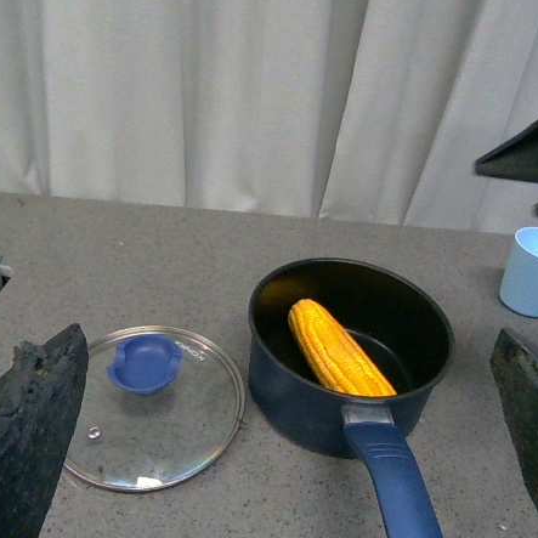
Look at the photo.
- The corn: does the gripper go up or down in its camera picture to point straight at it?
= down
- Work out how far the gripper fingertips are from the pot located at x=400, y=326. Answer in cm.
= 39
- Which way should the end effector shift to line up with the corn, left or right?
= right
